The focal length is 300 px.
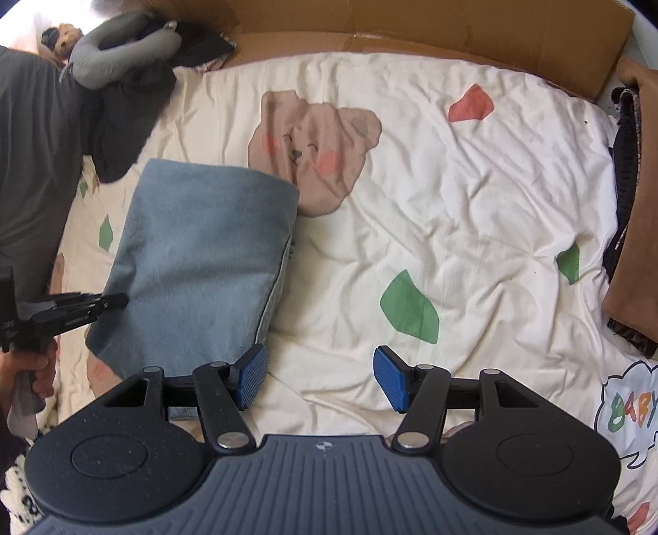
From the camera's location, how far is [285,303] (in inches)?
13.51

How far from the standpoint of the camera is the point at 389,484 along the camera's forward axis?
0.145 feet

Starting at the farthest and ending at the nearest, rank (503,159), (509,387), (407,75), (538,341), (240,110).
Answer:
(240,110) → (407,75) → (503,159) → (538,341) → (509,387)

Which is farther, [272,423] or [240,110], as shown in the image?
[240,110]

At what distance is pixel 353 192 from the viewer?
1.135 ft

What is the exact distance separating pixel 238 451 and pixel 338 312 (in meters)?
0.28

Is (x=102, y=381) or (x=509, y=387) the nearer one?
(x=509, y=387)

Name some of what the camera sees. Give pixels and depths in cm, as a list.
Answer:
- bare cream bedsheet [472,205]: 30.6 cm
- grey neck pillow [123,52]: 38.3 cm
- blue garment [197,262]: 31.7 cm

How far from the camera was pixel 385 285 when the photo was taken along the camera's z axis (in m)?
0.32

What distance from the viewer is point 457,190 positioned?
31.3 centimetres

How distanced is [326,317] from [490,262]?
18.5cm

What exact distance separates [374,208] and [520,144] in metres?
0.21

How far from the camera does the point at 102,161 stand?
19.17 inches

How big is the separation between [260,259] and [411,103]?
28.4cm

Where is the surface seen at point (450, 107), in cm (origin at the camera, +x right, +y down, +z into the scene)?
(16.4, -22.7, 33.5)

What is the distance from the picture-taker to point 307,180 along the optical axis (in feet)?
1.20

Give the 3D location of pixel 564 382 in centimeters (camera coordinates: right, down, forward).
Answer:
(25.1, 10.8, 23.8)

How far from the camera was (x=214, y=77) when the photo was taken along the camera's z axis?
47.2cm
